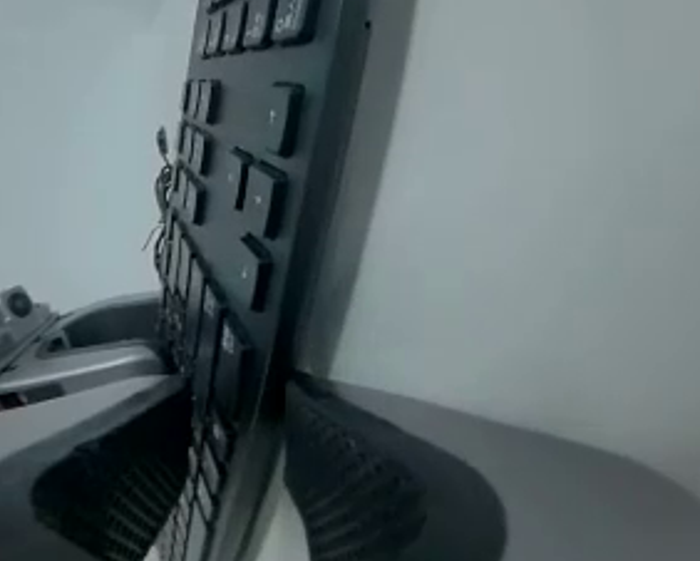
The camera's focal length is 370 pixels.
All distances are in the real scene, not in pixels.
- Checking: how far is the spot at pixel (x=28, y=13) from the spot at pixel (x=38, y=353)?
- 50.0 cm
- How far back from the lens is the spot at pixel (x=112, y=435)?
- 7.0 cm
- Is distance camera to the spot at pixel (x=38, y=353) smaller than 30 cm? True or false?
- true
